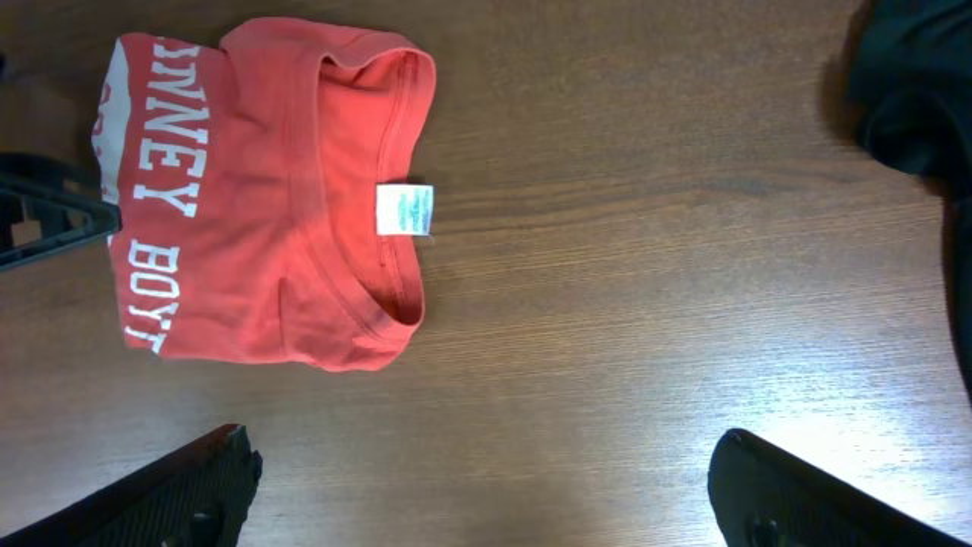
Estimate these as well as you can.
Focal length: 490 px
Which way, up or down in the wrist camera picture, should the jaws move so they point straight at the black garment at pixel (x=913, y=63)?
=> up
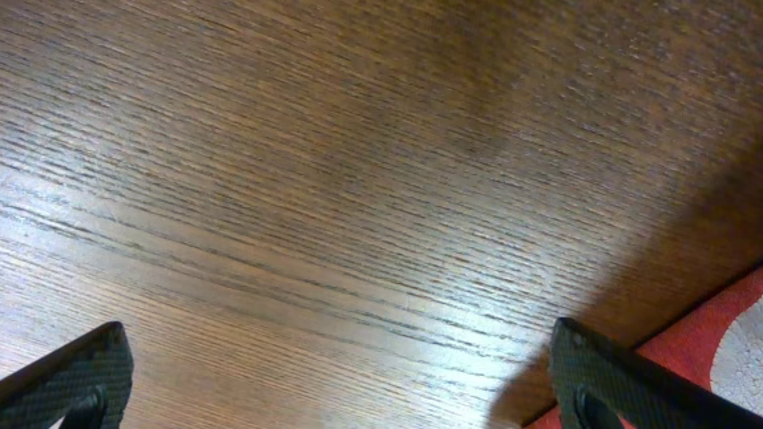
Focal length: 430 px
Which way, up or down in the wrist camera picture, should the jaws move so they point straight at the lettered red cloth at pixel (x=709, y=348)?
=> down
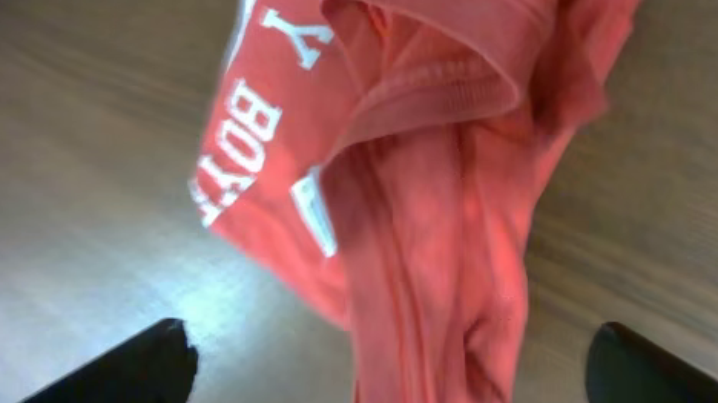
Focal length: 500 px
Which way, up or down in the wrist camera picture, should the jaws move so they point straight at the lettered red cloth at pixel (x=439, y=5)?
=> up
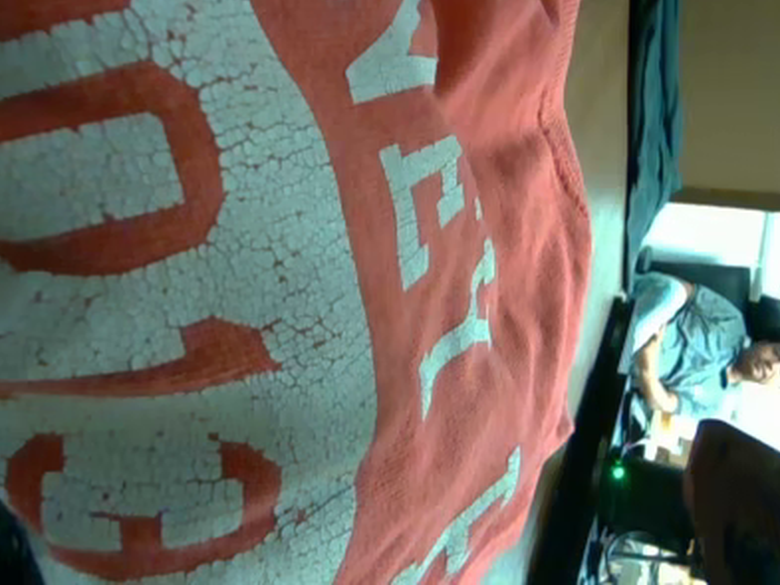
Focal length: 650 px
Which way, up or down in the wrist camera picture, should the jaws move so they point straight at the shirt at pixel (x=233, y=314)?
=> up
